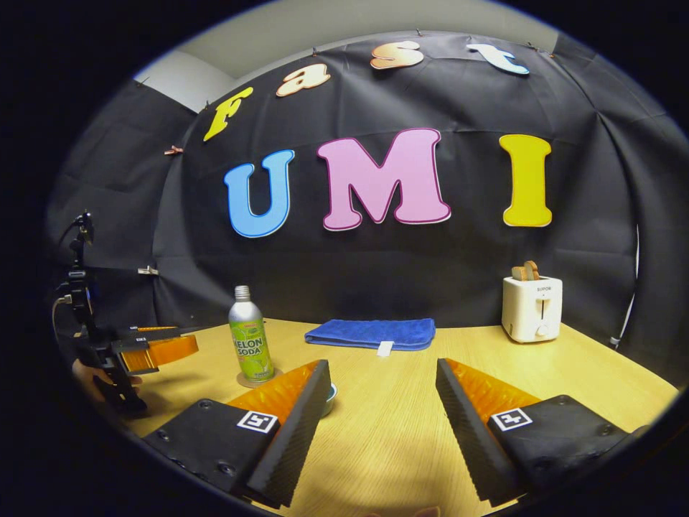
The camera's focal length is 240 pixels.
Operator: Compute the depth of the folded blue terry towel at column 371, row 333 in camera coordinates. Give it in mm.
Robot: 634
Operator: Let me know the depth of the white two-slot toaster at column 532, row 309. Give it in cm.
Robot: 36.9
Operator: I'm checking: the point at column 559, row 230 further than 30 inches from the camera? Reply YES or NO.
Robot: NO
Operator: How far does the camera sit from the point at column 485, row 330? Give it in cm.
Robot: 55.5
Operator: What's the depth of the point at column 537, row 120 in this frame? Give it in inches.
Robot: 15.3
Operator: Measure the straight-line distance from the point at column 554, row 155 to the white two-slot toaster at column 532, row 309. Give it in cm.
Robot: 51.1
